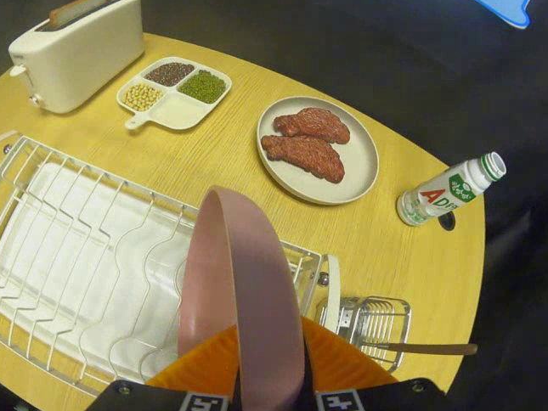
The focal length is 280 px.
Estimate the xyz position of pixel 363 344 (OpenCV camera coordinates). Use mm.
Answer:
(105, 185, 276)

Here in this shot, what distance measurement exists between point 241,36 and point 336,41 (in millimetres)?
186

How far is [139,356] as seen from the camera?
0.24m

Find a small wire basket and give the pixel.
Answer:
(375, 320)

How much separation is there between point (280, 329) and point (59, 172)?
366 mm

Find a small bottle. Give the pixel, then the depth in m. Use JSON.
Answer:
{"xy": [450, 189], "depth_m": 0.321}

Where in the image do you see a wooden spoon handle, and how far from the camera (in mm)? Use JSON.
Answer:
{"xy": [431, 348], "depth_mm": 204}

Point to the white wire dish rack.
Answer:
(60, 252)

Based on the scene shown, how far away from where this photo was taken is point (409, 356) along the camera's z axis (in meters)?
0.33

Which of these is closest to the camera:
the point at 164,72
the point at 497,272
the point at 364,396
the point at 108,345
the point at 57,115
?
the point at 364,396

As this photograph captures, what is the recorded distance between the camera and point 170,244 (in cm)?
30.1

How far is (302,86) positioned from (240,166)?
25.0 cm

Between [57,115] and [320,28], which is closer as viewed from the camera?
[57,115]

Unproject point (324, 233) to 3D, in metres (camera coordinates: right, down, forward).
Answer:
(0.068, 0.043, 0.372)

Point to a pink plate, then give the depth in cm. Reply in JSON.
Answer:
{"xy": [247, 277], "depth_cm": 9.7}

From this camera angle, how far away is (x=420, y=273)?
0.39 m

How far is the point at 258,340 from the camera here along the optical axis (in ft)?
0.27

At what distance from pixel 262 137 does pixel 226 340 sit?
0.33 m

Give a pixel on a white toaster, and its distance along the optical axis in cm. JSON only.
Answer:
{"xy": [77, 53], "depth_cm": 24.7}

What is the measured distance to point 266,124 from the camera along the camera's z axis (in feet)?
1.33

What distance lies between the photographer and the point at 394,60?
40.8cm

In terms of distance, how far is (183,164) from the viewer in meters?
0.35

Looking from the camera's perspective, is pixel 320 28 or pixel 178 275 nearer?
pixel 178 275
